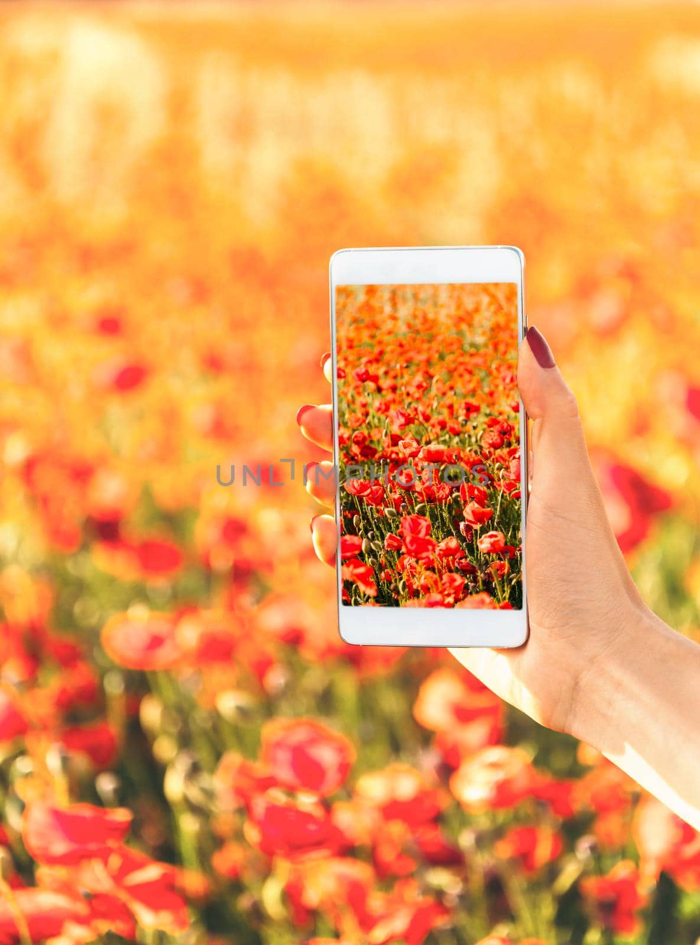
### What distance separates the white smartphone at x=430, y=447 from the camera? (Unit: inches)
22.2 inches.

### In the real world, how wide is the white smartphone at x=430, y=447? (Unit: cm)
7.9 centimeters.

